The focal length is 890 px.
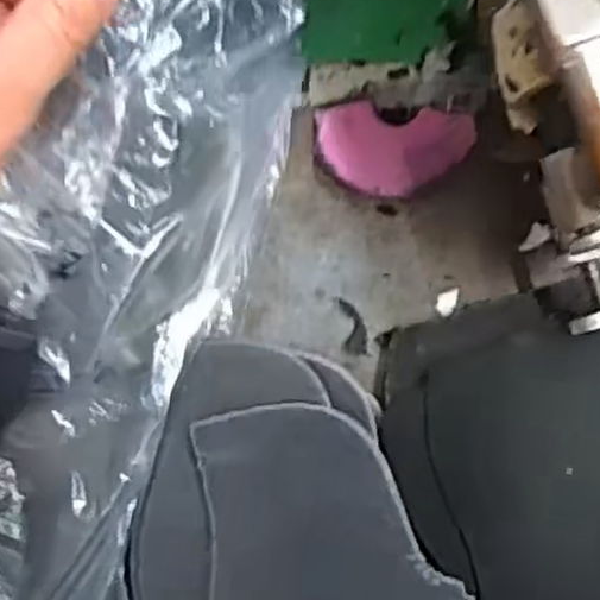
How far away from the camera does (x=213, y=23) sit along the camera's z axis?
1.053 ft

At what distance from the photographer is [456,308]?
0.34 metres

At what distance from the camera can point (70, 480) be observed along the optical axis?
30.9 cm

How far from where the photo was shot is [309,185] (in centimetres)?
34.3

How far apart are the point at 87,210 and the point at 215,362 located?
0.08 metres

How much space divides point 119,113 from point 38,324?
7.0cm

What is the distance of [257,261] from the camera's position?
0.34m

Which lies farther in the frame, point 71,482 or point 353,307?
point 353,307

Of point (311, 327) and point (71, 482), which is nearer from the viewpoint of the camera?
point (71, 482)

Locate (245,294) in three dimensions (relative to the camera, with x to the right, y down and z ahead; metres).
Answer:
(-0.021, -0.002, 0.341)

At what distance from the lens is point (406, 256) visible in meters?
0.34

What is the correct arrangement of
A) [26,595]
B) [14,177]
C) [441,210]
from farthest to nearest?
1. [441,210]
2. [26,595]
3. [14,177]

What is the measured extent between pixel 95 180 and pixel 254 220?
0.270 ft

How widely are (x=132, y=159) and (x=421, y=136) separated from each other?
0.12 metres

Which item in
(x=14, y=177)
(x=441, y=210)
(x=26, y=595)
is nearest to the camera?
(x=14, y=177)

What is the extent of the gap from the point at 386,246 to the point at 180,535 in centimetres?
13.3

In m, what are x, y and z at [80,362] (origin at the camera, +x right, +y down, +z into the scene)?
(-0.070, 0.020, 0.286)

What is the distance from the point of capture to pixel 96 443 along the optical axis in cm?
30.8

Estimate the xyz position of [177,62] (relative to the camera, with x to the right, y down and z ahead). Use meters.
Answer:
(-0.042, -0.082, 0.313)

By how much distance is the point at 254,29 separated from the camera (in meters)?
0.33

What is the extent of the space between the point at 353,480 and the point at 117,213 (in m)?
0.12

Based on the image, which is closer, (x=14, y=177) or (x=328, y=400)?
(x=14, y=177)

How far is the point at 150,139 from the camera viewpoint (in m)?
0.28
